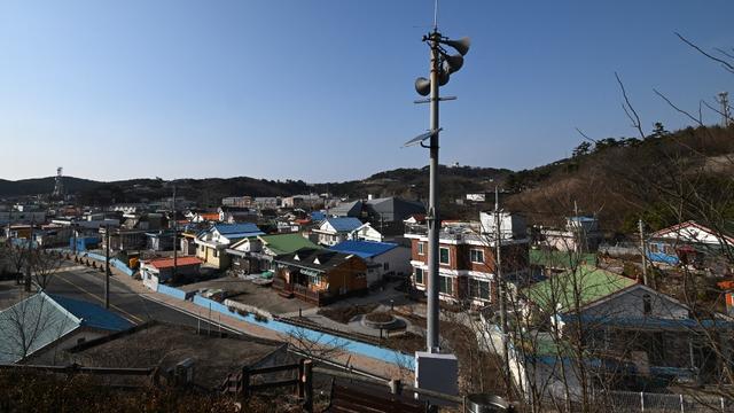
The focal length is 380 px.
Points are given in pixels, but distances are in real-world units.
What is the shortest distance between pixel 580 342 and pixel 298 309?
21.0m

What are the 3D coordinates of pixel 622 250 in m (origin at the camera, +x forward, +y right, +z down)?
(31.41, 21.19, 3.67)

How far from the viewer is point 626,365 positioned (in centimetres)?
1001

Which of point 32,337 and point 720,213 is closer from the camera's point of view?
point 720,213

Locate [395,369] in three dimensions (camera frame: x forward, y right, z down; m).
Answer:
(15.41, 1.14, 6.66)

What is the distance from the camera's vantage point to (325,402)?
280 inches

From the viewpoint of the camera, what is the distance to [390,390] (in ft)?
16.9

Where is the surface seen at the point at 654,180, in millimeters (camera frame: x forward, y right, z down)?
(3098, 2353, -211)

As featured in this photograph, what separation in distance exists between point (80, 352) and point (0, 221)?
94771 mm

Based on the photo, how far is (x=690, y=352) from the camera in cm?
1200

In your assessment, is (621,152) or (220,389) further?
(220,389)

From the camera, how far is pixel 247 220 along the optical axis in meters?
64.4

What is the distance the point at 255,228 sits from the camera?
41.7m

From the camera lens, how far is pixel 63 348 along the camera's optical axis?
11789 millimetres

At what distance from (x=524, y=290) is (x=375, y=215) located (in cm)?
5944

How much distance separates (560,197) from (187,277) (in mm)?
31398

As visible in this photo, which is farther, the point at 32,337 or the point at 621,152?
the point at 32,337

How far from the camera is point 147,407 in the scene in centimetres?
508

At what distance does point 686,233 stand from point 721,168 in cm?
64

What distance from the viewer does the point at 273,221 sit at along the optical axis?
62.1 m

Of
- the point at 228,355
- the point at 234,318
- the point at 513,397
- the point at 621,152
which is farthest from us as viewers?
the point at 234,318

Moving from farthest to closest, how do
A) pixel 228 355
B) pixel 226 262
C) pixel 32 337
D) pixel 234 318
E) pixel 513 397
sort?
1. pixel 226 262
2. pixel 234 318
3. pixel 32 337
4. pixel 228 355
5. pixel 513 397

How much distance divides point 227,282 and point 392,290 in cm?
1377
